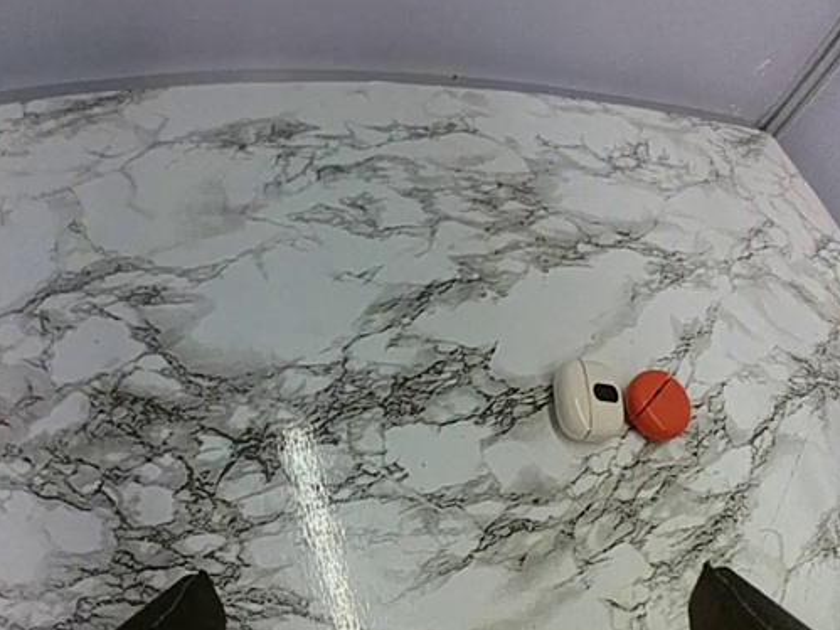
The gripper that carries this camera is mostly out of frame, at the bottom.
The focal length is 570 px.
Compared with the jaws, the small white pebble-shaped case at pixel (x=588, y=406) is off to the right.
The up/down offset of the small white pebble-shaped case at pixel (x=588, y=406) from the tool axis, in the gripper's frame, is 10.0 centimetres down.
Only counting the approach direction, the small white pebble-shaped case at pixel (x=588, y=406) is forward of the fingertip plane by 21.9 centimetres.
